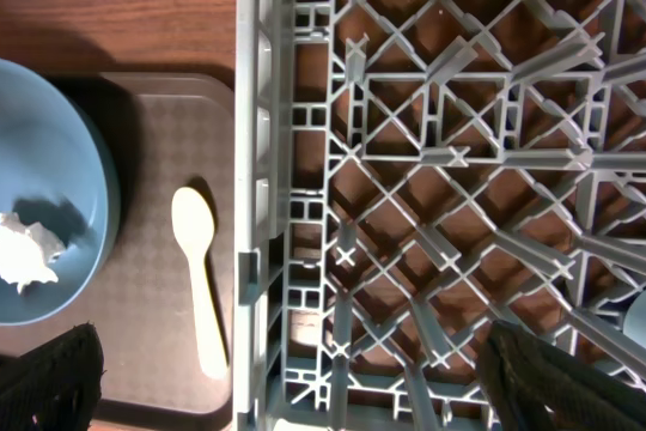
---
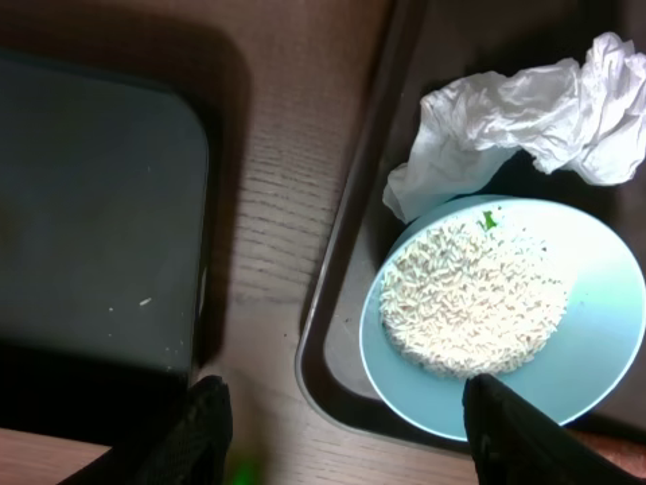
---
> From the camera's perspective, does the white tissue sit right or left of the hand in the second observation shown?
right
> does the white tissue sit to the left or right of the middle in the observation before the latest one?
left
